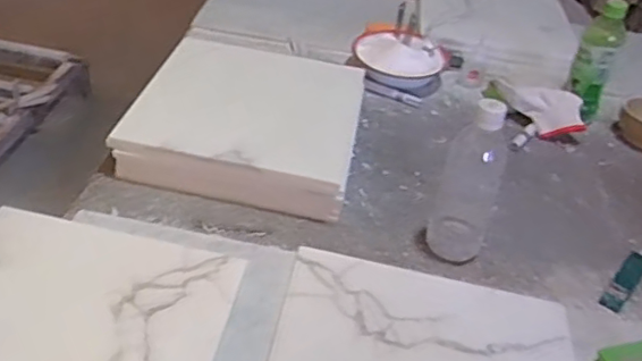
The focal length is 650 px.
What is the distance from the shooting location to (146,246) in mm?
714

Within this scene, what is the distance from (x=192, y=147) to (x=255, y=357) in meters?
0.31

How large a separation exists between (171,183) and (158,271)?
161 millimetres

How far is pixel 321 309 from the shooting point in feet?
2.31

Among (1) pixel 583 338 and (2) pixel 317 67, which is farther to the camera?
(2) pixel 317 67

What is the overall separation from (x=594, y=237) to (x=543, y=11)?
2.013ft

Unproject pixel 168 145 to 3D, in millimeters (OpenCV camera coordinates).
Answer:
(-201, -46, 831)

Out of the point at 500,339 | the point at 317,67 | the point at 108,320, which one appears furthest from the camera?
the point at 317,67

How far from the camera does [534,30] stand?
129.6 cm

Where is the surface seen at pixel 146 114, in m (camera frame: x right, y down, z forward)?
(-0.237, -0.090, 0.855)

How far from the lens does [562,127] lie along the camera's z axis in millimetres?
1054

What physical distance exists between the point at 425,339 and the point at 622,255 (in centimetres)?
33.9

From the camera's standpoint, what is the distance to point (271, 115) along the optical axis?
2.961ft

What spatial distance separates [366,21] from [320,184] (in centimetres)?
52.4

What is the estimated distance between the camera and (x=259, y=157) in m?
0.83

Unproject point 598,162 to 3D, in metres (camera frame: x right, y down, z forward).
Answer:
(0.426, -0.030, 1.042)

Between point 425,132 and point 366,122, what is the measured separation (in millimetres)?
95

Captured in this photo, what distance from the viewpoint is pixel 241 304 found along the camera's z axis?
0.69 meters

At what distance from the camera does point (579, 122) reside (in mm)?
1044

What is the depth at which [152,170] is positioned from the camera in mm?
820

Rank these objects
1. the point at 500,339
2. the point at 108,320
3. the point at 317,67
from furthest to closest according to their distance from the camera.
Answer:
the point at 317,67 > the point at 500,339 > the point at 108,320

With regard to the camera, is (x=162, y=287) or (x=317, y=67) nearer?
(x=162, y=287)
